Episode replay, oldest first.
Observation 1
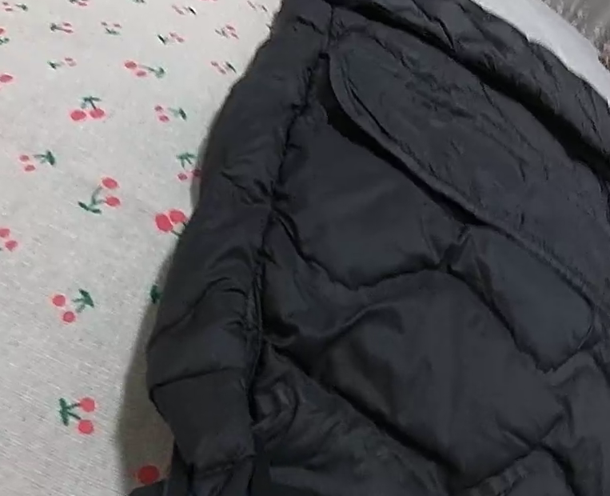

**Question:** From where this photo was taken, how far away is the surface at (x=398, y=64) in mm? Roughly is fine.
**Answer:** 282 mm

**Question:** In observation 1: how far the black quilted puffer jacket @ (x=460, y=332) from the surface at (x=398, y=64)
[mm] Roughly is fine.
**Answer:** 179 mm

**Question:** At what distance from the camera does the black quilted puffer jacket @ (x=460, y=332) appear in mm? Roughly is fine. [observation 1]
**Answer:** 173 mm

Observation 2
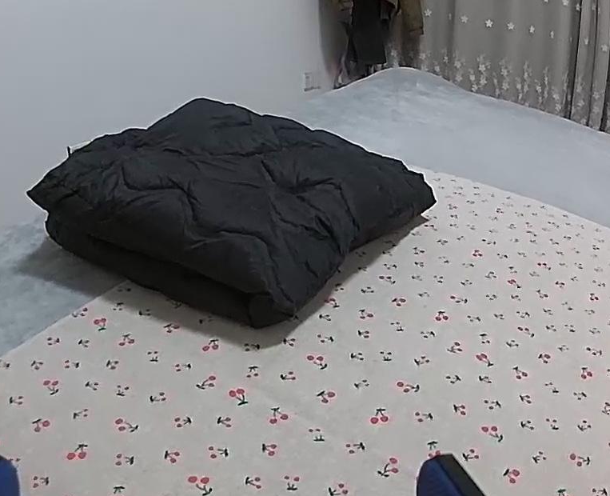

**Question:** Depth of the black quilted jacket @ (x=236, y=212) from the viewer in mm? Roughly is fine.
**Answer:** 406 mm

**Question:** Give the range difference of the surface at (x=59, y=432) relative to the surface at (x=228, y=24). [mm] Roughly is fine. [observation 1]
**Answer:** -157 mm

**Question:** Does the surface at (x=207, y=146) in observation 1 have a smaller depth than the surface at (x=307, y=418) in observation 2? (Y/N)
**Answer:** Y

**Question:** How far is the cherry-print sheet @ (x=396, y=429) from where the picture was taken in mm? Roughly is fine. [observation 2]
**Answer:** 297 mm

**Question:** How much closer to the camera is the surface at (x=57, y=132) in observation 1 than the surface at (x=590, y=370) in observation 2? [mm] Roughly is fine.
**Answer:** 193 mm

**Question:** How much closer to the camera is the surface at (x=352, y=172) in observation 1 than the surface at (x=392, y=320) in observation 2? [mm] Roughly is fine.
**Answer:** 194 mm

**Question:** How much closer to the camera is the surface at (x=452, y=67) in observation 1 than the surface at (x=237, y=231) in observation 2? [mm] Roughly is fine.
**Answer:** 69 mm

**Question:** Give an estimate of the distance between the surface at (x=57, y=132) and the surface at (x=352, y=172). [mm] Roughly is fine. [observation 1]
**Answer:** 118 mm

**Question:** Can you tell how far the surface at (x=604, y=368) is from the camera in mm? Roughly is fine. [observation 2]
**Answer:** 363 mm

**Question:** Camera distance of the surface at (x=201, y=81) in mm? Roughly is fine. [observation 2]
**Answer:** 1477 mm

